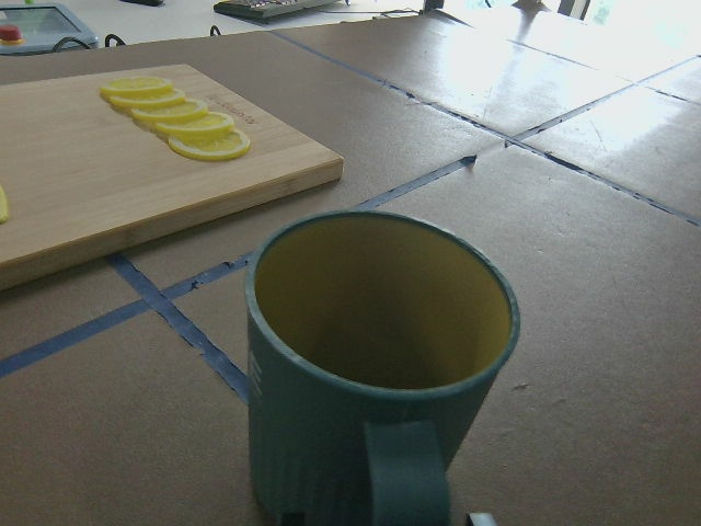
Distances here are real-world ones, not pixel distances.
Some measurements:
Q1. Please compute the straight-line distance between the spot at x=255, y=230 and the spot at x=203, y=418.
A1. 0.145 m

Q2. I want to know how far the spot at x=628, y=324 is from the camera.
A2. 0.308 m

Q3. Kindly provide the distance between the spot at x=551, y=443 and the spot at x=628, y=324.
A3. 0.118 m

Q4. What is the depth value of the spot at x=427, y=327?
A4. 0.196 m

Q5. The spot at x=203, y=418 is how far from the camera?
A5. 0.216 m

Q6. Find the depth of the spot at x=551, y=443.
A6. 0.231 m

